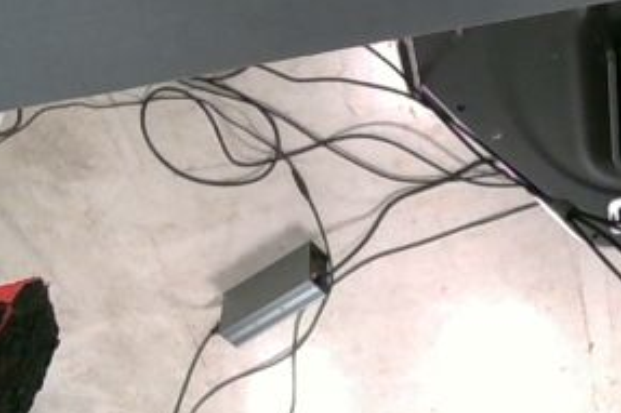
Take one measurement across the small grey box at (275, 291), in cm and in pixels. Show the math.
Real size ≈ 24.4 cm
Endpoints: (221, 322), (328, 261)
Size in the image = √((328 - 221)² + (322 - 261)²) = 123 px
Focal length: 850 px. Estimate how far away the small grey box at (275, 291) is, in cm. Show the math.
Distance = focal length · real size / size in the image = 850 · 24.4 / 123 = 168.6 cm
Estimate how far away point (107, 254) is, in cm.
156.7
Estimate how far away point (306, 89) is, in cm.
139.4
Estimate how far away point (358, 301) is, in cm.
167.1
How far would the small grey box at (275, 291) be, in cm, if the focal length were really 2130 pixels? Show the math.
Distance = focal length · real size / size in the image = 2130 · 24.4 / 123 = 422.5 cm
